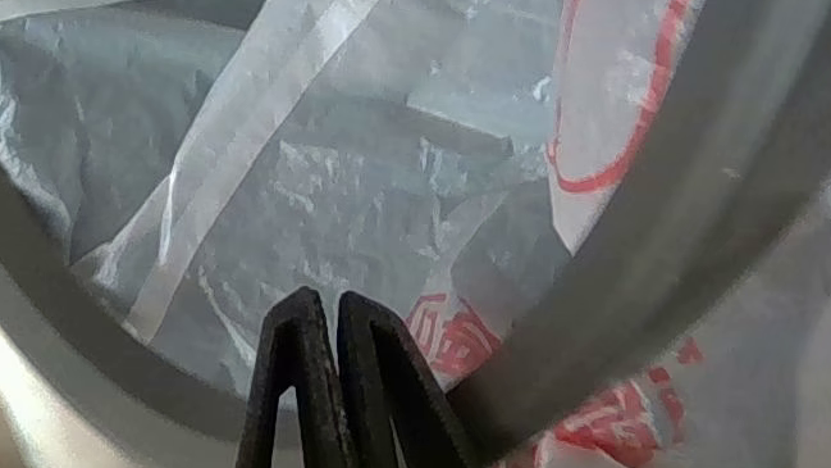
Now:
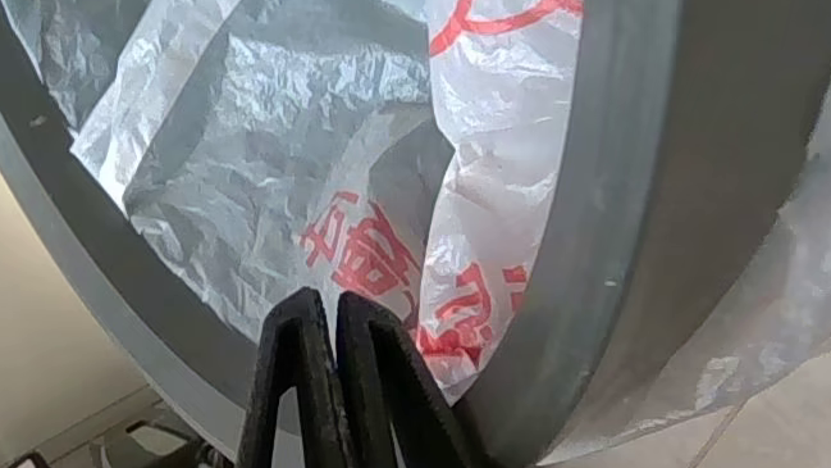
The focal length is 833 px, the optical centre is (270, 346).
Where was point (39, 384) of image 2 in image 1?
out of view
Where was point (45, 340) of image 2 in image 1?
out of view
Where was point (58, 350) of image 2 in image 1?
out of view
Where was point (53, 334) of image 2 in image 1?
out of view
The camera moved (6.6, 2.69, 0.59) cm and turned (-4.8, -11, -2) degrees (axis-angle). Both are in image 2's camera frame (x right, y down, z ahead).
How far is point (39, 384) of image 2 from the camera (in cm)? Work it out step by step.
Same point in image 1: out of view, so can't triangulate
Depth by eye ≈ 140.3 cm
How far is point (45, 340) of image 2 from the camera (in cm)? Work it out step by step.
Same point in image 1: out of view, so can't triangulate
Depth by eye ≈ 137.3 cm
